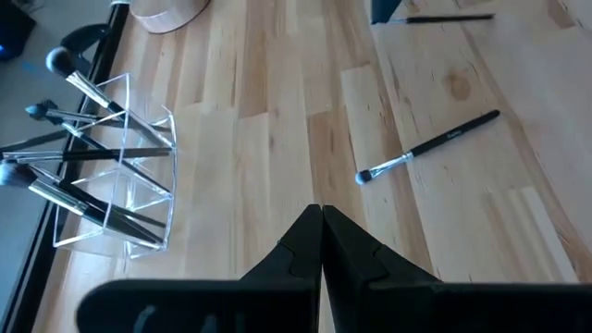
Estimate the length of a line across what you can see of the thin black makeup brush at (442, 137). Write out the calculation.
Actual size ≈ 13.8 cm
Opposite edges: (356, 180), (497, 110)
Size in pixels = √((497 − 356)² + (180 − 110)²) = 157 px
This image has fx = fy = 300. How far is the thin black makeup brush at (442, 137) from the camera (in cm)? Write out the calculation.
Depth = focal length × actual size / size in pixels = 300 × 13.8 / 157 = 26.4 cm
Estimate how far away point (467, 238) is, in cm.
22.7
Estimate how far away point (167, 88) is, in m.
0.422
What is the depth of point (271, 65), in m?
0.377
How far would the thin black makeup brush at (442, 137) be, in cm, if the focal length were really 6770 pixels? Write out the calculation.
Depth = focal length × actual size / size in pixels = 6770 × 13.8 / 157 = 595.1 cm
